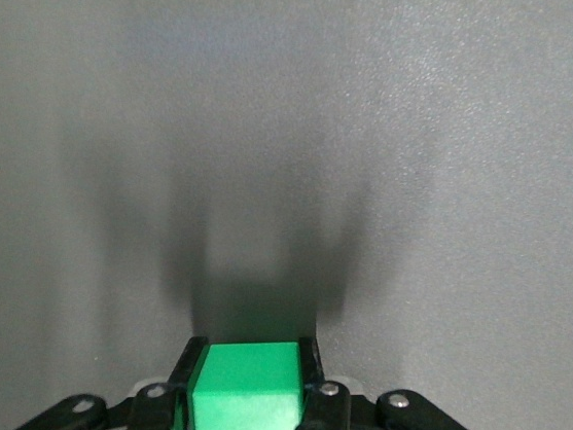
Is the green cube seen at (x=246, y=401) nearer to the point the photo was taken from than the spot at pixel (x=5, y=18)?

yes

